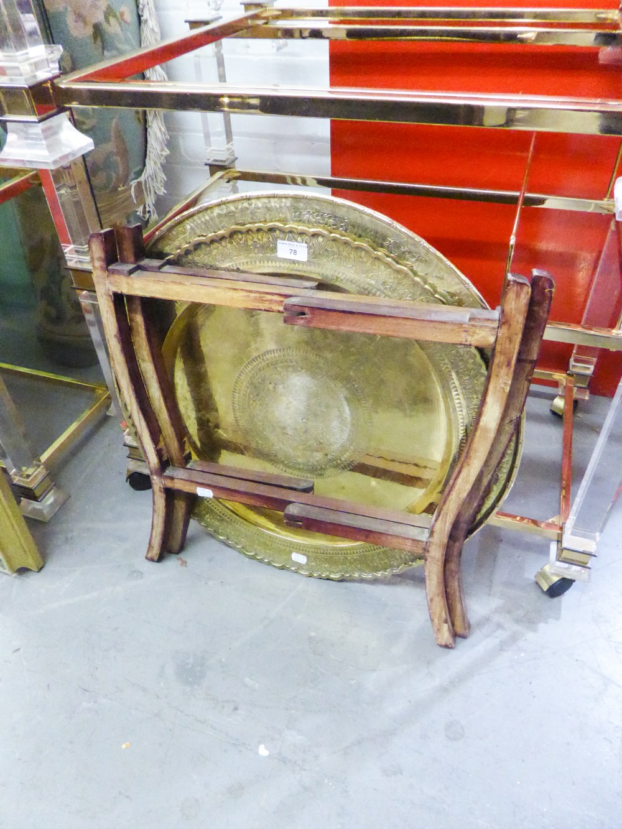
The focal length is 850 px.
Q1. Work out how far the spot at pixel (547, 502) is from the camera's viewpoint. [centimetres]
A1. Its depth is about 160.1 cm.

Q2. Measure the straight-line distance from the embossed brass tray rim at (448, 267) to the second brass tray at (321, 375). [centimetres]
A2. 28.3 cm or so.

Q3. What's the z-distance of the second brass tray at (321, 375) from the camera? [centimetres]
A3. Looks like 129.2 cm.

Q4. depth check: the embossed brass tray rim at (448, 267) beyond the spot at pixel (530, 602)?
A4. no

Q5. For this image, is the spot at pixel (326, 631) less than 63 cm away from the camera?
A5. no

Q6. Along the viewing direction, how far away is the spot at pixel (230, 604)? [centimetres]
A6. 143.1 cm from the camera.

